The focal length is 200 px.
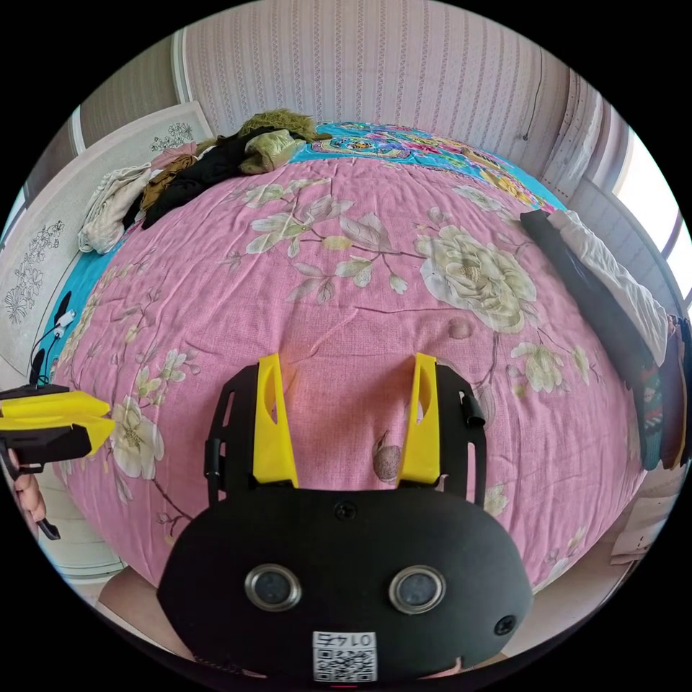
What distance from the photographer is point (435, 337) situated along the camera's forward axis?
0.15m

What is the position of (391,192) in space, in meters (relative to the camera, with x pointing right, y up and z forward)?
(0.070, 0.256, 0.252)

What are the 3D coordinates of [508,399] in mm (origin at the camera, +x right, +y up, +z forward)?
(130, -36, 128)

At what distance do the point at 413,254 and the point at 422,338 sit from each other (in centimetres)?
10.7

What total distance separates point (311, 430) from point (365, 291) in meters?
0.12

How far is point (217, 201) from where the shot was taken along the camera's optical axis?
0.26 metres

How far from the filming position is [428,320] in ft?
0.53

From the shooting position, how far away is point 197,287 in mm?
167

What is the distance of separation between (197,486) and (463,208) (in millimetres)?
461

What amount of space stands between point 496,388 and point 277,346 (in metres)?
0.18

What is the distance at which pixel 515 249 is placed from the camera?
8.09 inches

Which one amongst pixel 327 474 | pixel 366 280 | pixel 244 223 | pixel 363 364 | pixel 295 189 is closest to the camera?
pixel 327 474

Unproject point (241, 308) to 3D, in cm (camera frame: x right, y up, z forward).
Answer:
(-9.6, 4.2, 16.6)

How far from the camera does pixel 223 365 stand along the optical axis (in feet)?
0.46

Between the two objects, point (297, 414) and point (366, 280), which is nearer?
point (297, 414)

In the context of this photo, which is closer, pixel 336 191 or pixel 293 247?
pixel 293 247

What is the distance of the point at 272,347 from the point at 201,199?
0.36 m

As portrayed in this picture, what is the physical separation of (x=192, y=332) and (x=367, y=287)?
16.4 cm

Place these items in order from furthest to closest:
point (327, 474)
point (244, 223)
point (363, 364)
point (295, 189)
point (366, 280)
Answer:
point (295, 189), point (244, 223), point (366, 280), point (363, 364), point (327, 474)

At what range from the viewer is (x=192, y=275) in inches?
6.88

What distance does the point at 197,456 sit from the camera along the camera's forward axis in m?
0.11

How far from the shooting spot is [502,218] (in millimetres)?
237

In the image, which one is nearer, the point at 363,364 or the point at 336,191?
the point at 363,364
